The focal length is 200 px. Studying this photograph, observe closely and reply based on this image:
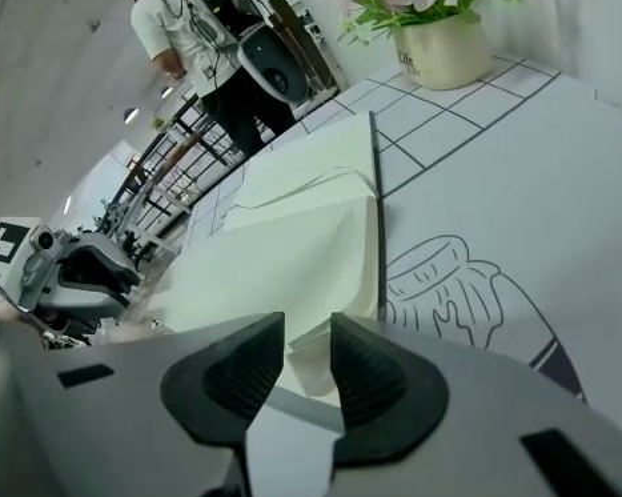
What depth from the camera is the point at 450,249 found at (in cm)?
11.4

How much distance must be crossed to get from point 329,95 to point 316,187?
2537mm

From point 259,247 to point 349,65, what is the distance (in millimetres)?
1063

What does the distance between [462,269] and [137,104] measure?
567.0cm

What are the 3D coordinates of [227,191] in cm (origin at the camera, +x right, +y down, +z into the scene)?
(-15.3, -10.1, 33.5)

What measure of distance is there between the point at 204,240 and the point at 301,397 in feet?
0.832

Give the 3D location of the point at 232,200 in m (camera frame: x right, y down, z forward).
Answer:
(-0.128, -0.076, 0.306)

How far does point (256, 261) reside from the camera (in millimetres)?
186

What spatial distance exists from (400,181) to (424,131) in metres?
0.067

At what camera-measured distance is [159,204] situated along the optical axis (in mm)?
2787

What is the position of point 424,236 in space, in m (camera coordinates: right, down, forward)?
(0.077, -0.006, 0.127)

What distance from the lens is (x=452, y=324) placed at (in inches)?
3.91

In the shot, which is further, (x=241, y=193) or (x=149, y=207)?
(x=149, y=207)

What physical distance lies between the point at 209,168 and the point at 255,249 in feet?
9.104

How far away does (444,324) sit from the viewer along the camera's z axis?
102mm

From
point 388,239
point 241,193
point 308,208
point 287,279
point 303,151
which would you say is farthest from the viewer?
point 241,193

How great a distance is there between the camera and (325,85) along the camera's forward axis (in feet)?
6.283

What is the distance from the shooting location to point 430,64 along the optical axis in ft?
0.467

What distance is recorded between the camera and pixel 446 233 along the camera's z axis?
119 mm

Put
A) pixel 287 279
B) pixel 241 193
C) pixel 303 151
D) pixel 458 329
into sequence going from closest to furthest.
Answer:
pixel 458 329
pixel 287 279
pixel 303 151
pixel 241 193

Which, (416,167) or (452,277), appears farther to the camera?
(416,167)

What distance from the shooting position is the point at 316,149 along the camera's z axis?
0.234 m

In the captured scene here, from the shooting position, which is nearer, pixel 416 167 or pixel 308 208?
pixel 416 167
